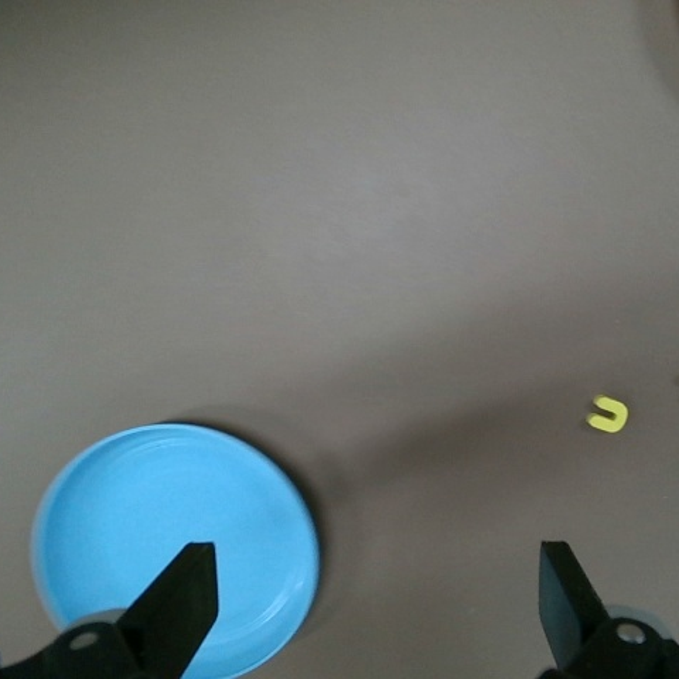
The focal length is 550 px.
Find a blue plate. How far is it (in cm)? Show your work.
Position in the image: (157, 488)
Endpoints: (46, 492), (313, 598)
Span in the image = sqrt((313 - 46)^2 + (598 - 492)^2) = 287 px
Actual span ≈ 19.9 cm
Depth = focal length * actual span / span in the image = 550 * 19.9 / 287 = 38.1 cm
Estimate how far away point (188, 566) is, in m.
0.133
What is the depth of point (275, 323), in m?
0.387
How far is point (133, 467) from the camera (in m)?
0.392
